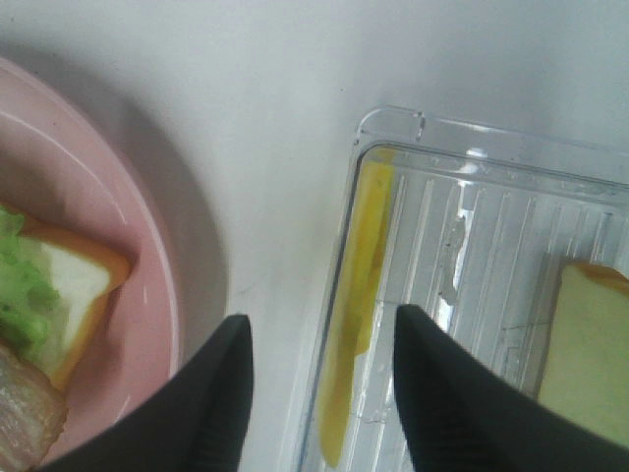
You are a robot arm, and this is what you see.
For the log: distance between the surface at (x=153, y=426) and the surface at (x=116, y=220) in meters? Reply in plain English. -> The vector from the surface at (x=153, y=426) to the surface at (x=116, y=220) has a length of 0.137 meters.
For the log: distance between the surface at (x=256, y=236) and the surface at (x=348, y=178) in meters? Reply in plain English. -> The vector from the surface at (x=256, y=236) to the surface at (x=348, y=178) has a length of 0.046 meters.
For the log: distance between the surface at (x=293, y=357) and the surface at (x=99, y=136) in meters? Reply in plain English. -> The vector from the surface at (x=293, y=357) to the surface at (x=99, y=136) has a length of 0.119 meters.
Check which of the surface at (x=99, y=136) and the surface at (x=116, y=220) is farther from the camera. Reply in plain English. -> Seen from the camera, of the surface at (x=99, y=136) and the surface at (x=116, y=220) the further one is the surface at (x=116, y=220).
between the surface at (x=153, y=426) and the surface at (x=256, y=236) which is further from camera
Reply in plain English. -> Of the surface at (x=153, y=426) and the surface at (x=256, y=236), the one farther from the camera is the surface at (x=256, y=236).
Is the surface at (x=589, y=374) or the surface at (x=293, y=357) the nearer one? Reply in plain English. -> Between the surface at (x=293, y=357) and the surface at (x=589, y=374), the nearer to the camera turns out to be the surface at (x=589, y=374).
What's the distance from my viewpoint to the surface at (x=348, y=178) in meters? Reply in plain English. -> The surface at (x=348, y=178) lies at roughly 0.206 meters from the camera.
